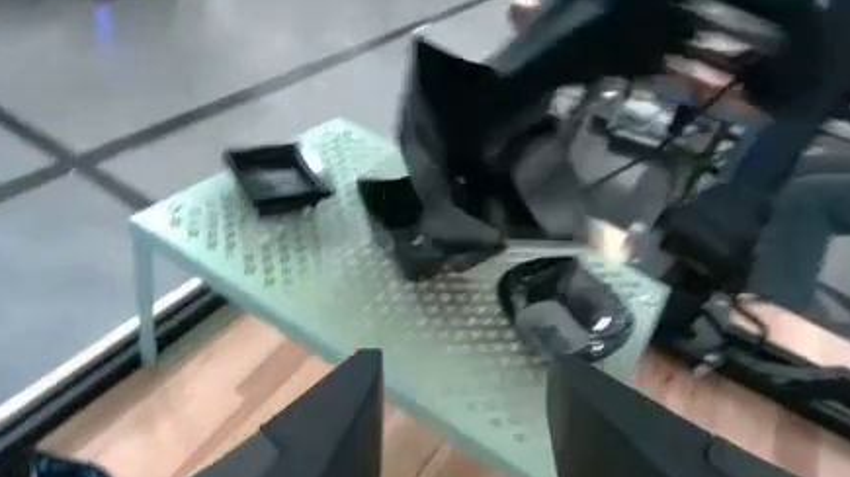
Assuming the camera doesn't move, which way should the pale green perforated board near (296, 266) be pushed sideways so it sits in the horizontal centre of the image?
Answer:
right
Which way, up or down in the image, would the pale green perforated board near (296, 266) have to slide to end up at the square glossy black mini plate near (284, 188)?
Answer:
up
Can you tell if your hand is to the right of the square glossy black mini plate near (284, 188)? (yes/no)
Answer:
yes
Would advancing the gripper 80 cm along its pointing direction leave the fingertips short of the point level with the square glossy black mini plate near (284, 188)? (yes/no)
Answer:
no
